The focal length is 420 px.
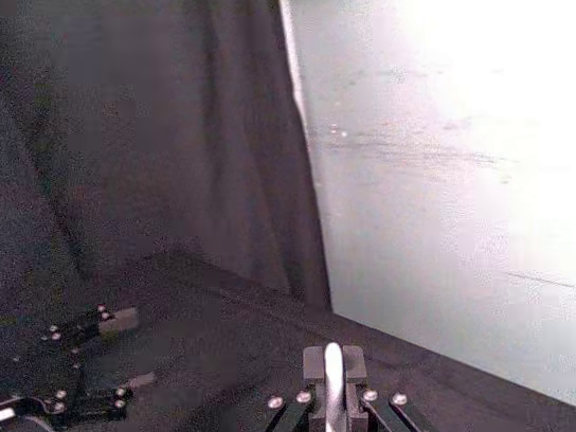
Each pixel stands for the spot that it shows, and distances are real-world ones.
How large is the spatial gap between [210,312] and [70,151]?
0.39m

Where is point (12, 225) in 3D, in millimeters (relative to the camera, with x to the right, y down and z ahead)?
(-455, 15, 702)

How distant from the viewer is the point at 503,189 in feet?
2.11

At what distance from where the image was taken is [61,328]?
383 mm

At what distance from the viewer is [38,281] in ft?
2.46

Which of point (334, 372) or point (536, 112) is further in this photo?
point (536, 112)

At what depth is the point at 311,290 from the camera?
0.98 metres

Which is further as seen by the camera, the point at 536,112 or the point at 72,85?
the point at 72,85

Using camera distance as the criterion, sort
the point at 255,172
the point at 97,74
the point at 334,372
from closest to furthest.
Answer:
the point at 334,372 < the point at 97,74 < the point at 255,172

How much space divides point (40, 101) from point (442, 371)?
71.2 centimetres

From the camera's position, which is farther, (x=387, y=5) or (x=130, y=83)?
(x=130, y=83)

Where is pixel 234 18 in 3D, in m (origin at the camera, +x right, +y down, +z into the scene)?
(-0.102, -0.378, 0.786)

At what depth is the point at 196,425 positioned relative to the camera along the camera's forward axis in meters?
0.43

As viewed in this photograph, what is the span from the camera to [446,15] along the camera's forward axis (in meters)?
0.61

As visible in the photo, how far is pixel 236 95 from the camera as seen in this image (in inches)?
32.73

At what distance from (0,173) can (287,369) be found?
0.55m

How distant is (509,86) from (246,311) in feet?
1.65

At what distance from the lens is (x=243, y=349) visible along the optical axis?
20.67 inches

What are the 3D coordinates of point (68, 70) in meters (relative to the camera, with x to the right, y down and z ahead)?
(-0.367, -0.244, 0.700)

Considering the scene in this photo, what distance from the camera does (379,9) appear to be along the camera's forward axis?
2.235 ft

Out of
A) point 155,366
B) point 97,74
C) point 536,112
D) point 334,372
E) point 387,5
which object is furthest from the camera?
point 97,74

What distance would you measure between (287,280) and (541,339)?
1.712 feet

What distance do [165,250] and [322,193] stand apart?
0.36 metres
